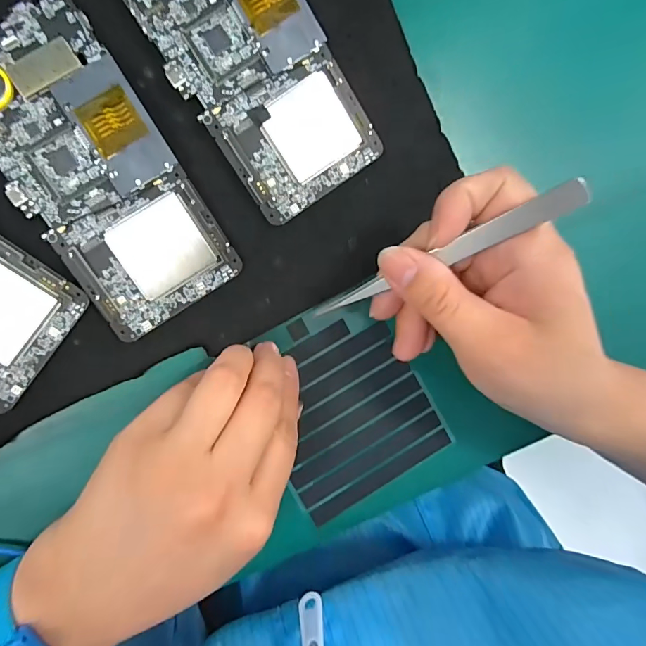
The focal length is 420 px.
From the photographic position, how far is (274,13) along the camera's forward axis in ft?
0.60

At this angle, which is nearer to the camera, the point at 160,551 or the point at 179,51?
the point at 160,551

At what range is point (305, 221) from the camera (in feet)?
0.71

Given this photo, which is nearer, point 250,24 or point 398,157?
point 250,24

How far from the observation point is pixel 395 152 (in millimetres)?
223

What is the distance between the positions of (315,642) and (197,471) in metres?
0.09

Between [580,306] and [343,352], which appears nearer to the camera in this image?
[580,306]

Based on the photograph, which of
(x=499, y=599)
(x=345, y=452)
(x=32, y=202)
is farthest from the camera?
(x=345, y=452)

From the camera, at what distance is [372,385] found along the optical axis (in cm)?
24.7

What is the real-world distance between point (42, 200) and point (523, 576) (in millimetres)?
287

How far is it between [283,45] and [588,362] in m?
0.19

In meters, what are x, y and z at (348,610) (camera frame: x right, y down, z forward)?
(0.010, 0.129, 0.203)

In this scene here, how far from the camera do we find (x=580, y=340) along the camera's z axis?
0.18 meters

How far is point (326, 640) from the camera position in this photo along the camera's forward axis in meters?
0.19

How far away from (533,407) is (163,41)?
23.1 centimetres

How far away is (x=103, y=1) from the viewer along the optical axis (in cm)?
17.0

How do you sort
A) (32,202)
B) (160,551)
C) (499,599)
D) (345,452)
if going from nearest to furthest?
(160,551), (32,202), (499,599), (345,452)

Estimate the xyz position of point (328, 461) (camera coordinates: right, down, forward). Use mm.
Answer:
(2, 77, 244)

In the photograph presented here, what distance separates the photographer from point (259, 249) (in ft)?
0.70

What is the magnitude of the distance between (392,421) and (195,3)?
239 mm

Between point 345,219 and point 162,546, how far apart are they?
6.68 inches

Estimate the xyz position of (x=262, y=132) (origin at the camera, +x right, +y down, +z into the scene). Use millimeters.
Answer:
(-31, -96, 199)

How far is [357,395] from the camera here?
24.5 cm
